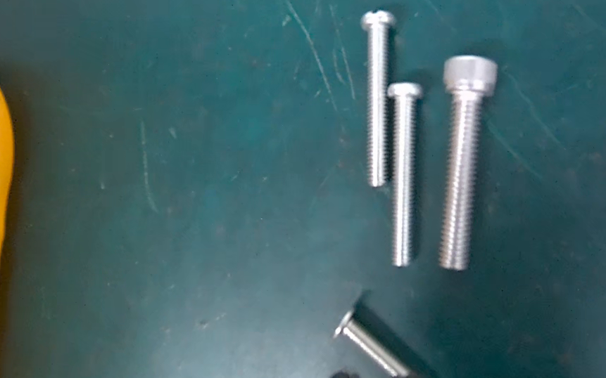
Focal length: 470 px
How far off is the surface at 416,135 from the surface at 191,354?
8.4 centimetres
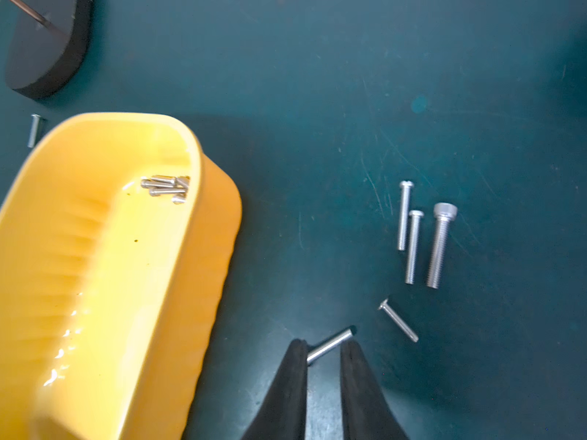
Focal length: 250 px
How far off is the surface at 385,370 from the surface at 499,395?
5.8 centimetres
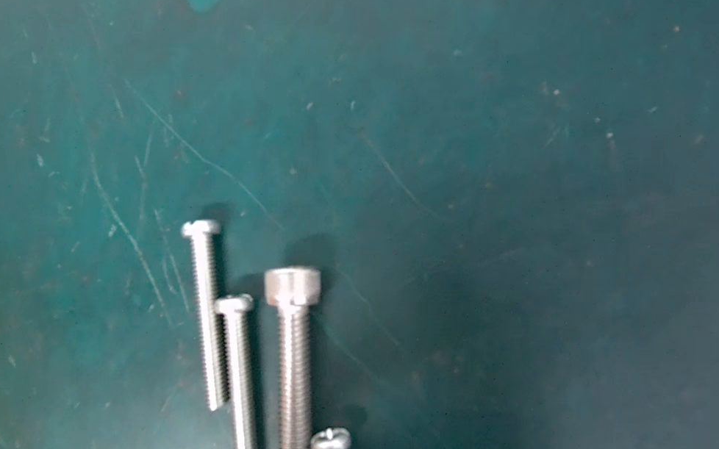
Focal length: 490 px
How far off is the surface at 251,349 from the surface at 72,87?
8.8 centimetres
